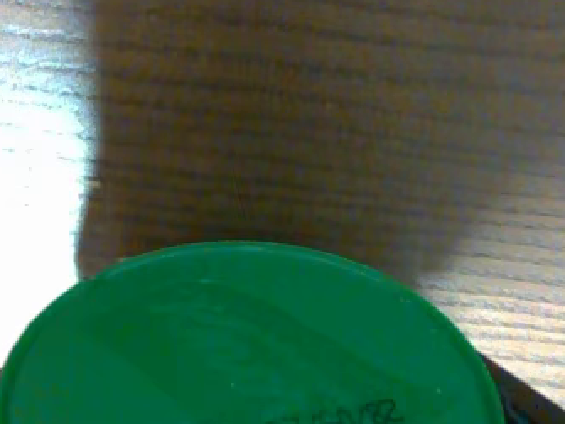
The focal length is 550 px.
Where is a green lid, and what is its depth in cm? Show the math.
Pixel: (236, 372)
Edge pixels: (2, 373), (486, 373)
Span in the image = 486 - 2 = 484 px
True span ≈ 6.2 cm
Depth = focal length × true span / span in the image = 550 × 6.2 / 484 = 7.0 cm
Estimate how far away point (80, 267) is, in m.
0.11
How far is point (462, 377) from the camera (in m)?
0.07
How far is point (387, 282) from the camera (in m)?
0.08
